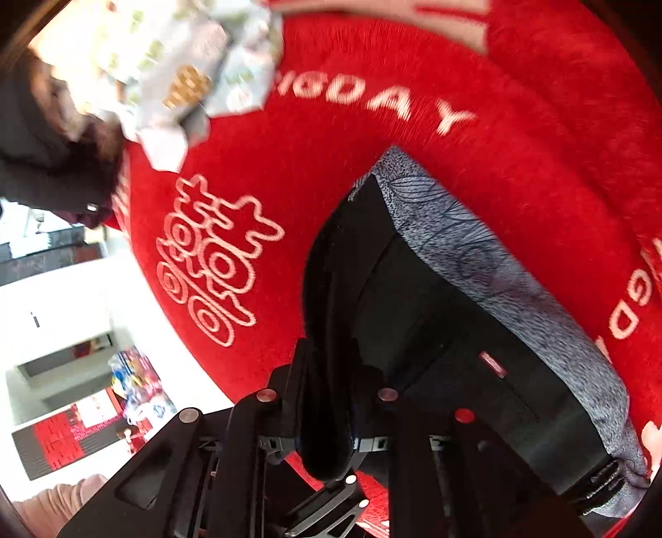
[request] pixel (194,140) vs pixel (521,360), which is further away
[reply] pixel (194,140)
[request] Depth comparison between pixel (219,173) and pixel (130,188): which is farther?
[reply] pixel (130,188)
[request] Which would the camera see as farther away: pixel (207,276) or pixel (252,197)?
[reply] pixel (207,276)
